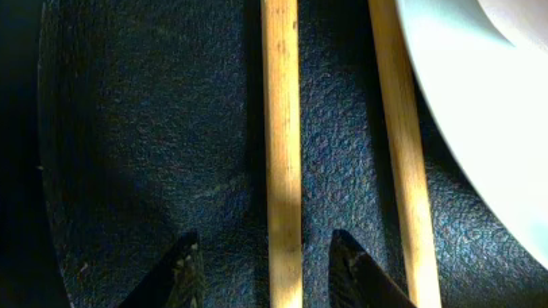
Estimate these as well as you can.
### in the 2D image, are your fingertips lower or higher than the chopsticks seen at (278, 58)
In the 2D image, the fingertips appear lower than the chopsticks seen at (278, 58).

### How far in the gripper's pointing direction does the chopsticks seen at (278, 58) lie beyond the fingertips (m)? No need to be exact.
Roughly 0.02 m.

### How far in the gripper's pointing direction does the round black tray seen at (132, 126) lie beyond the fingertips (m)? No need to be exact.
Roughly 0.02 m.

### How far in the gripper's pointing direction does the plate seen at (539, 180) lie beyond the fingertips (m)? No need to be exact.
Roughly 0.01 m.

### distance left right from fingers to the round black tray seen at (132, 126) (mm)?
Best guess: 31 mm left.

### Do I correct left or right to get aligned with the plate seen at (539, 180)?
Right, judging by the image.

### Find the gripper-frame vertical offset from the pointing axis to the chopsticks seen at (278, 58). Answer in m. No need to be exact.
It's 0.04 m up.

